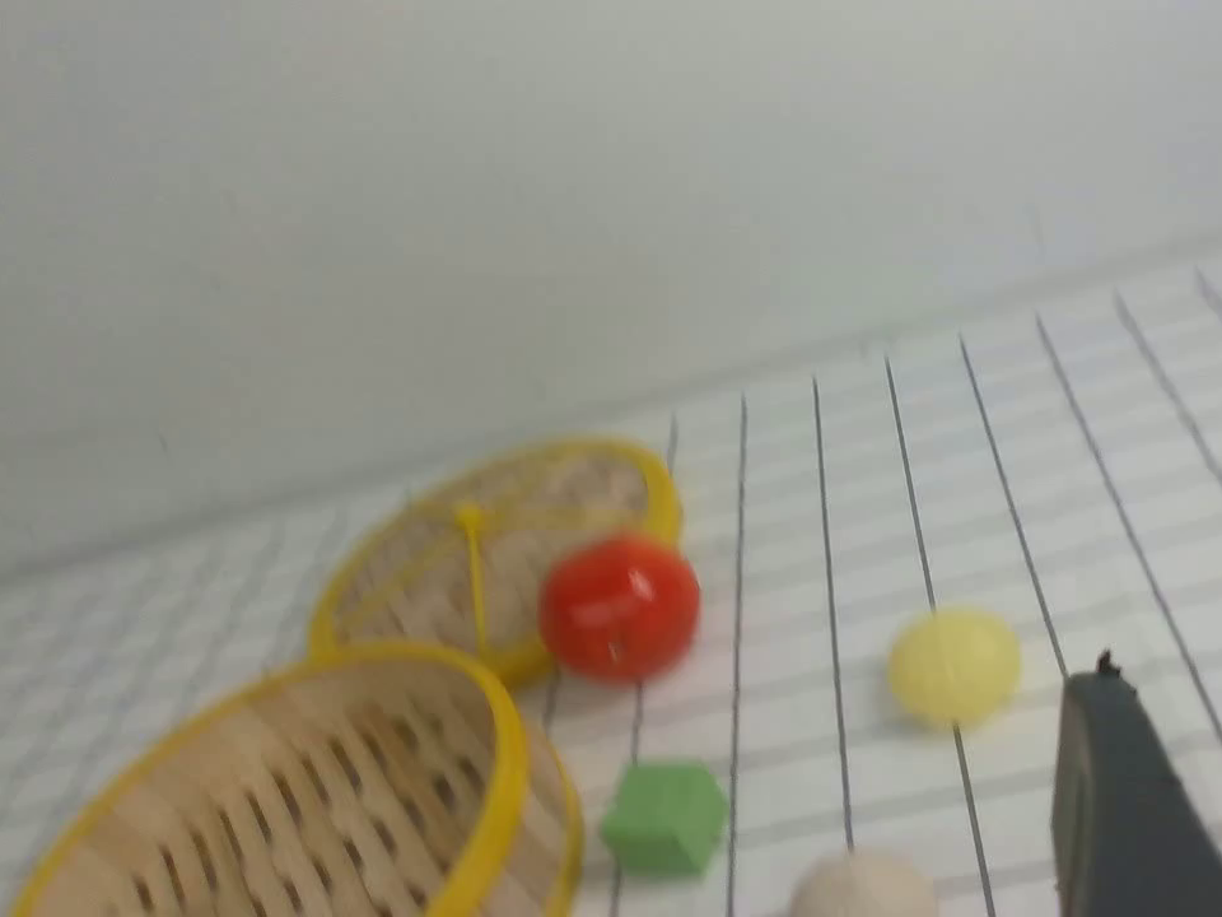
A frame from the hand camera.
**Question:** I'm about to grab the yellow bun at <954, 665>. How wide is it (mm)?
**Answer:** Approx. 54 mm.

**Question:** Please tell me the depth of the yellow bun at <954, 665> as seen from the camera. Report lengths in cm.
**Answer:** Approx. 45.6 cm.

